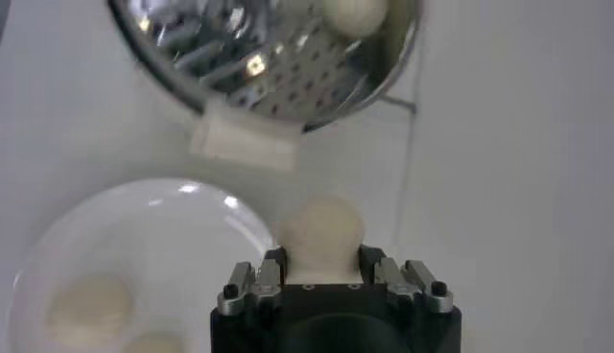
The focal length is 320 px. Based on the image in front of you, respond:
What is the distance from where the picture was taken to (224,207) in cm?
42.9

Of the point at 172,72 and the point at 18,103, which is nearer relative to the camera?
the point at 172,72

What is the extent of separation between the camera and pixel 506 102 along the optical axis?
65.1cm

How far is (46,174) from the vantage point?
0.362 metres

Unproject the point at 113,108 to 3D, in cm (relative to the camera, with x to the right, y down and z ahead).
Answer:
(-24.3, -9.1, 38.9)

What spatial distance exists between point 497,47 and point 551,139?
243mm

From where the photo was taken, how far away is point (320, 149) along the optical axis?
1.661 ft

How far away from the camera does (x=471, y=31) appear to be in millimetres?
610

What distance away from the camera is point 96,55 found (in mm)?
382

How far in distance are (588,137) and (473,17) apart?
423 millimetres

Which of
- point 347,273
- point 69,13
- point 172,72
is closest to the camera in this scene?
point 347,273

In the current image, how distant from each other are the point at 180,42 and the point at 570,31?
0.862m

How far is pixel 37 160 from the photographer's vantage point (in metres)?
0.359

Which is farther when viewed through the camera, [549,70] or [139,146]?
[549,70]

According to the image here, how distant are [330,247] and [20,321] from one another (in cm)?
37.6

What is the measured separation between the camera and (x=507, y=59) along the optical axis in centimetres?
65.2

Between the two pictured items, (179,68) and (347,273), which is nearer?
(347,273)

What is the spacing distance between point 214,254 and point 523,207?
62.9 cm

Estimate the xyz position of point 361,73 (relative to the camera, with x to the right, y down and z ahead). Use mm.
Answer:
(58, -121, 351)

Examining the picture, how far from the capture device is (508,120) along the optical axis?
25.72 inches

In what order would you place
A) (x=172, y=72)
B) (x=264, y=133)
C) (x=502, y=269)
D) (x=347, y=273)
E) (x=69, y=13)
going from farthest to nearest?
(x=502, y=269) > (x=69, y=13) > (x=264, y=133) > (x=172, y=72) > (x=347, y=273)

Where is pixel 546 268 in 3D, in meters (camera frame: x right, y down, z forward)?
(0.520, 0.188, 0.686)

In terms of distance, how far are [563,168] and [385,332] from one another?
801mm
